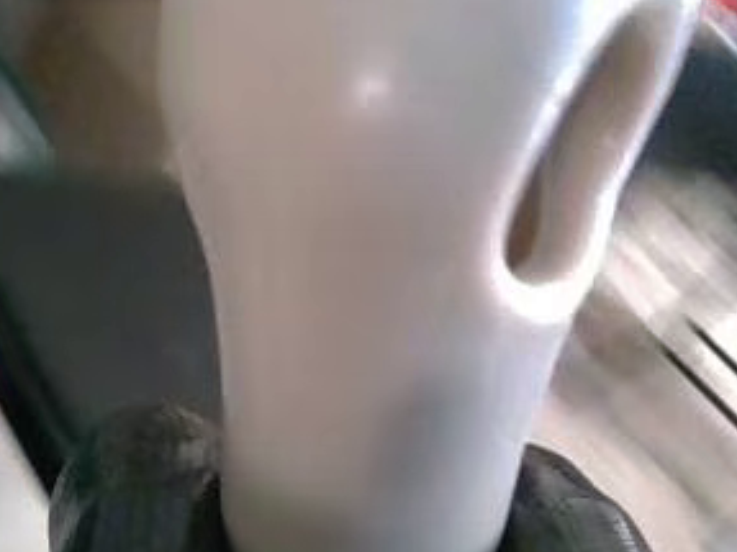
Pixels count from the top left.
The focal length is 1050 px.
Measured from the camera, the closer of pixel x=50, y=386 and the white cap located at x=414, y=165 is the white cap located at x=414, y=165.
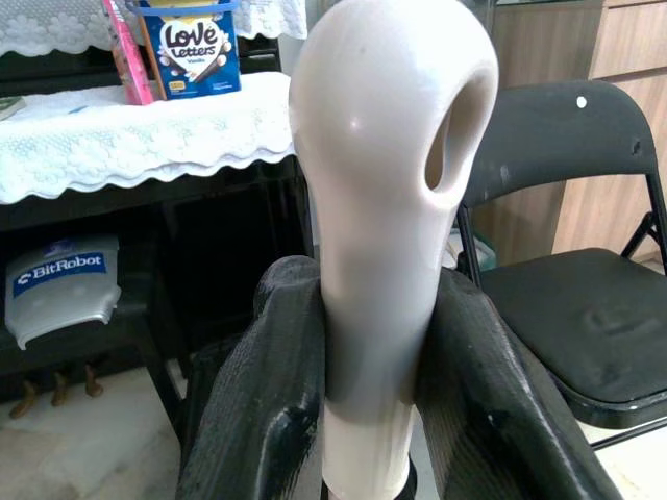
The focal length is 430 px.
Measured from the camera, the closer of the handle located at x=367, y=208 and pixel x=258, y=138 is the handle located at x=367, y=208.
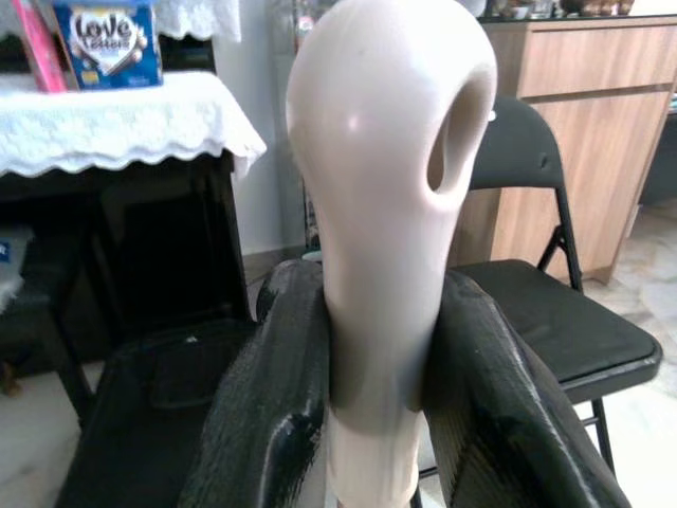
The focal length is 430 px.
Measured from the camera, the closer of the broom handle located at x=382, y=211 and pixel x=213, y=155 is the broom handle located at x=382, y=211.
